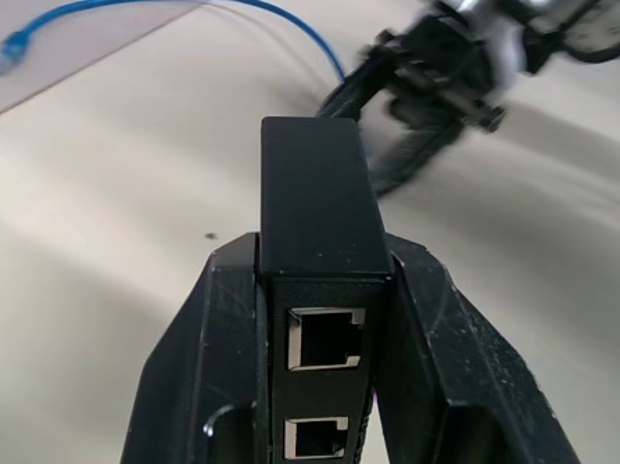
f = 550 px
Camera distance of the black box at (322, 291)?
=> 7.3 cm
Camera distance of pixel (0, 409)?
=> 15.3 cm
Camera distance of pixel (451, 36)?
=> 26.8 cm
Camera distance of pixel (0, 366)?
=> 16.2 cm
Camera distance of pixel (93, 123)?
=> 26.2 cm
